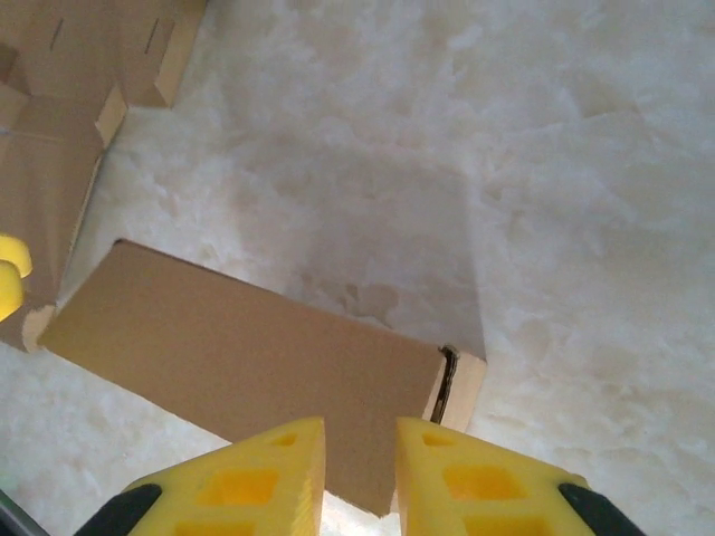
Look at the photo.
The spot at (x=573, y=139) is further than the box at pixel (x=257, y=369) by how much (m)?
0.132
Range to the spot at (x=72, y=369) (m)?
0.383
Estimate the true distance between the box at pixel (x=257, y=369) and the spot at (x=201, y=256). Measure in m.
0.237
Which is closer: the spot at (x=201, y=256), the spot at (x=359, y=376)?
spot at (x=359, y=376)
How far from the camera would you say the spot at (x=450, y=340) is (m)?
0.282
Depth estimate for the spot at (x=105, y=303), please. Measure in m.
0.176
Estimate the camera's range to the spot at (x=197, y=105). Measure in m.
0.396
